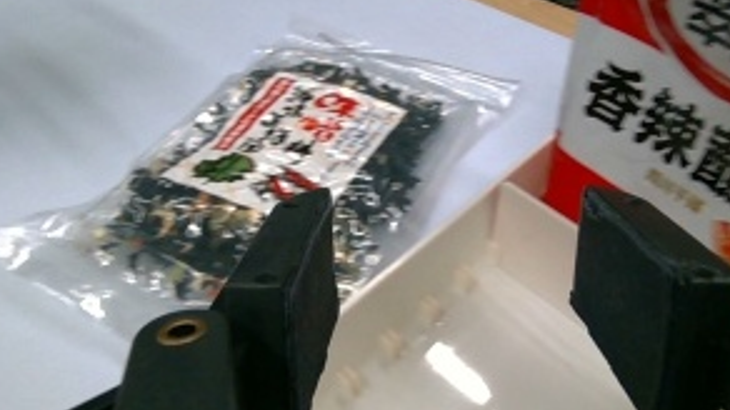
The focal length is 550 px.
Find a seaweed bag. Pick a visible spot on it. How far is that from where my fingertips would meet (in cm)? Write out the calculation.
Where the fingertips would meet: at (452, 222), depth ≈ 11.2 cm
Seaweed bag: at (341, 118), depth ≈ 34.7 cm
Ahead = object depth − fingertip depth = 34.7 − 11.2 = 23.5 cm
Right of the fingertips ≈ -5.2 cm
Down from the fingertips ≈ -5.2 cm
Distance = √(ahead² + right² + down²) = √(23.5² + (-5.2)² + (-5.2)²) = 24.6 cm
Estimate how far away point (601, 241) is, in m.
0.09
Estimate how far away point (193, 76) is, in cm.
41.9
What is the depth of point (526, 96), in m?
0.39
